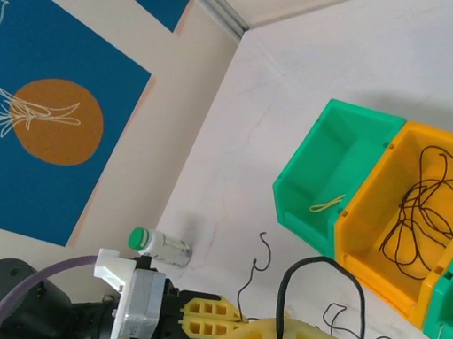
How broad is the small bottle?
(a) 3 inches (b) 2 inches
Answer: (b)
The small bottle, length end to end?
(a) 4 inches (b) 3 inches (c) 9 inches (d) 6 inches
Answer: (a)
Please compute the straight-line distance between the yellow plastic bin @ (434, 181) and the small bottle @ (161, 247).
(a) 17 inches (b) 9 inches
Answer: (a)
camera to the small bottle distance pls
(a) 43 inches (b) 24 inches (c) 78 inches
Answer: (b)
